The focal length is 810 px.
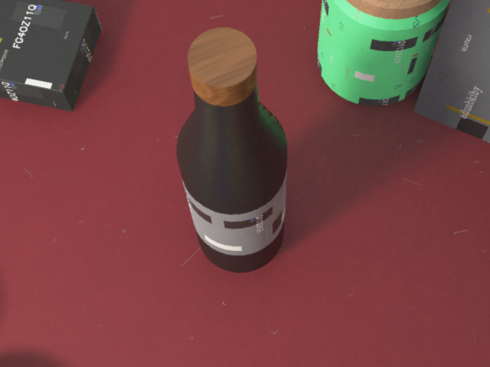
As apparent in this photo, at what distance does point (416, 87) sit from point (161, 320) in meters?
0.248

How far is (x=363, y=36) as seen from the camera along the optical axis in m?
0.511

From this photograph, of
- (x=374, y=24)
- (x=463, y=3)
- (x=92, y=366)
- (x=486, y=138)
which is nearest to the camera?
(x=463, y=3)

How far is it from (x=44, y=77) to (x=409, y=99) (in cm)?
26.6

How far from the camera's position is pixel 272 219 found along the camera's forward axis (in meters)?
0.478

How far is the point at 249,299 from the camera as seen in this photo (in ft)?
1.783

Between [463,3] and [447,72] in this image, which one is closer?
[463,3]

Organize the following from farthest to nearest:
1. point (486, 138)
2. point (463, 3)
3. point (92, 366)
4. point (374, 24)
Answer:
point (486, 138), point (92, 366), point (374, 24), point (463, 3)

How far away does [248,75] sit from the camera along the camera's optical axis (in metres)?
0.345

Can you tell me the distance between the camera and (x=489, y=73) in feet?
1.670

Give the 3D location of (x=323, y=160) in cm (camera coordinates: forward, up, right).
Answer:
(58.1, 1.7, 5.6)

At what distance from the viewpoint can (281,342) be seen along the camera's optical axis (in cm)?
53.2

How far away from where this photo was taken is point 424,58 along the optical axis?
550 millimetres

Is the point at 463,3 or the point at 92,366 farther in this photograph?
the point at 92,366

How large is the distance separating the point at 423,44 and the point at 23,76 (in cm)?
28.0

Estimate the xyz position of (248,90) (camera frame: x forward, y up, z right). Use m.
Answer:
(0.355, 0.041, 0.002)

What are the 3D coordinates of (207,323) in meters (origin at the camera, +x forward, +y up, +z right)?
(0.538, -0.094, -0.025)

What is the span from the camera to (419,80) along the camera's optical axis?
58.3 cm

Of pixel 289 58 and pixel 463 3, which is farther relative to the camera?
pixel 289 58

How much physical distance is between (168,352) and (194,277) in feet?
0.173

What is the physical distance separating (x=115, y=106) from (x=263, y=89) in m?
0.111

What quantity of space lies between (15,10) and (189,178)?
258mm

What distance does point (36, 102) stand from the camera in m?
0.601
